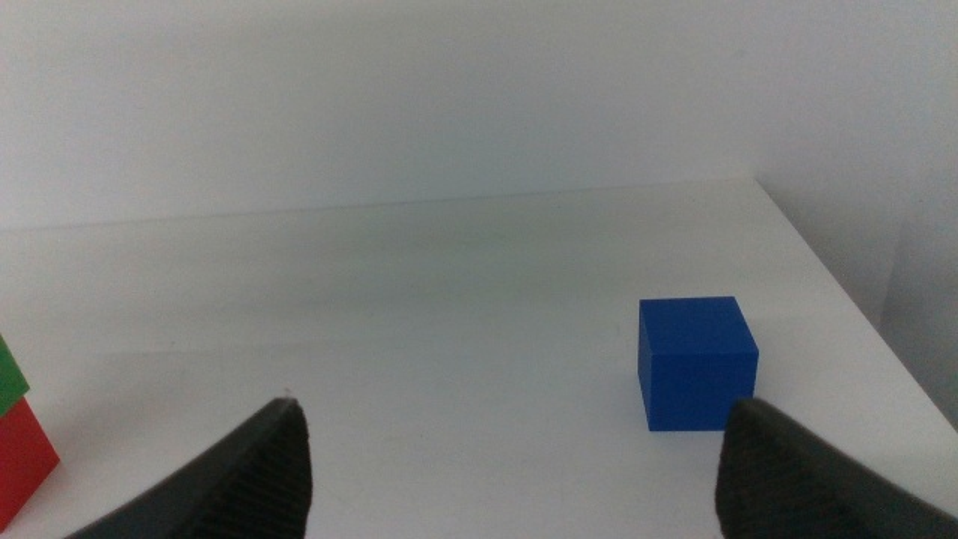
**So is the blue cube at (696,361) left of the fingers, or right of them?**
Right

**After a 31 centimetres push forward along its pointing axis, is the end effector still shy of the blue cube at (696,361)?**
No

